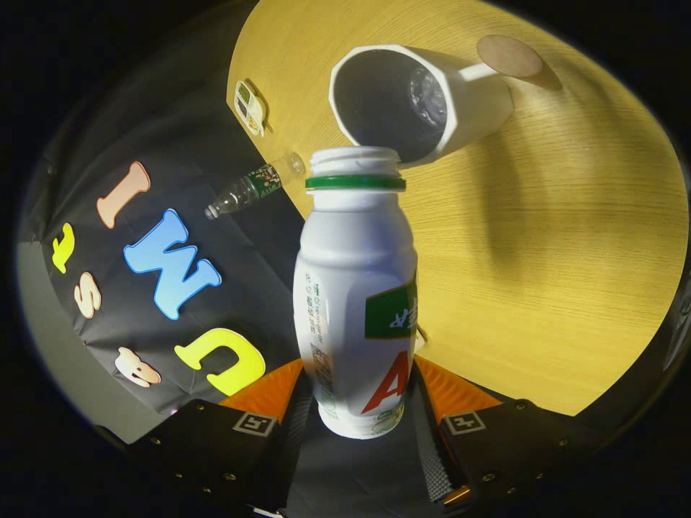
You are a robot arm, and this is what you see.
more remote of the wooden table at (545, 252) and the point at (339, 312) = the wooden table at (545, 252)
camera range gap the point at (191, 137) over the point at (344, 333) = 21.4 inches
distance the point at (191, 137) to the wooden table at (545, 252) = 42.1 inches
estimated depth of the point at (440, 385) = 3.8 inches
